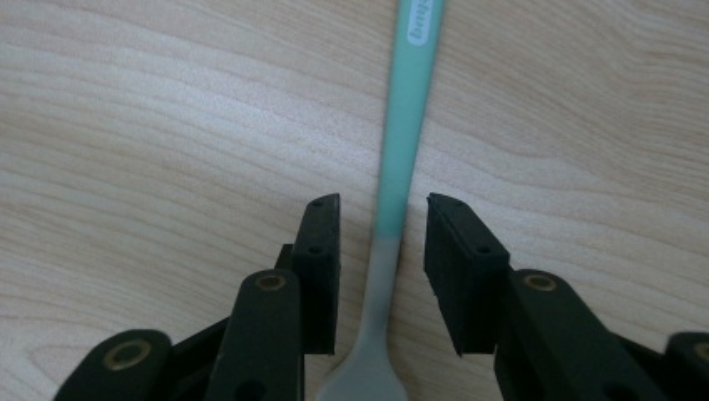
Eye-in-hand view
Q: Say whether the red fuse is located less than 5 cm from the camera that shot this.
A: red fuse not visible
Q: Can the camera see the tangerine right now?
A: no
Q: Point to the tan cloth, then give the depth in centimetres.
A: no tan cloth in view
